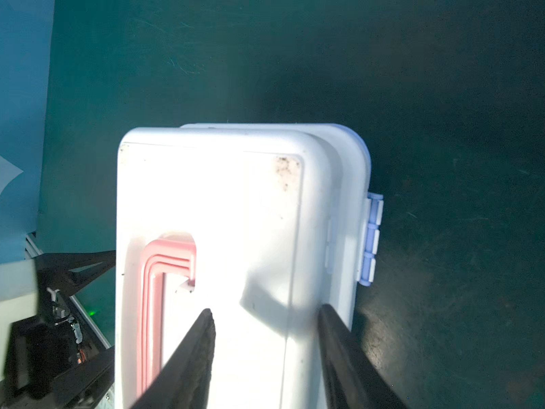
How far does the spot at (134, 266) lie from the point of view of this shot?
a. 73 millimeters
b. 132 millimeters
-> b.
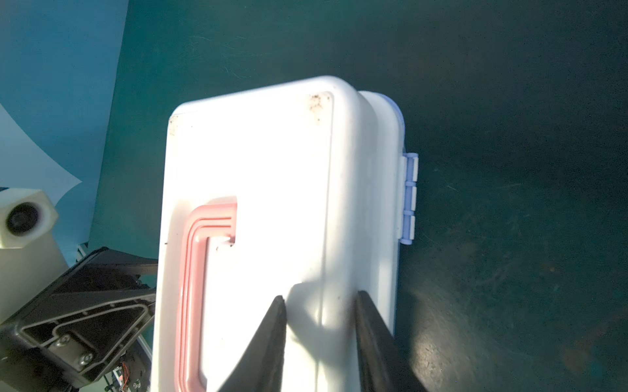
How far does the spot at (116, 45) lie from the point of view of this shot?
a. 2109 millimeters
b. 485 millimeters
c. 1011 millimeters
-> b.
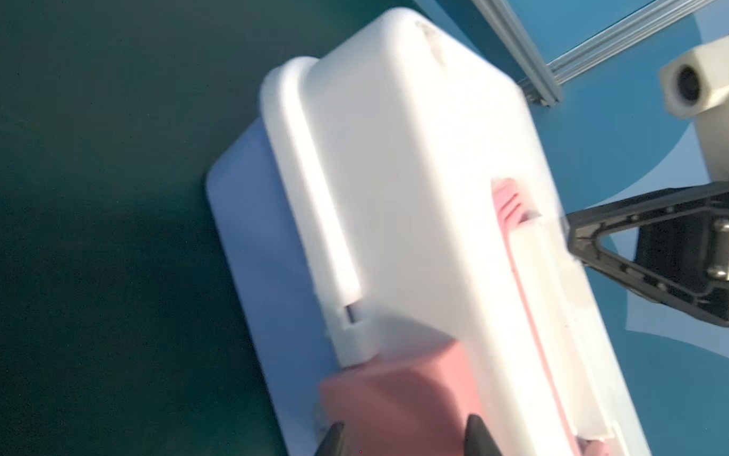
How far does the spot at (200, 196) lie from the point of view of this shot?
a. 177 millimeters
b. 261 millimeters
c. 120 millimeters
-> a.
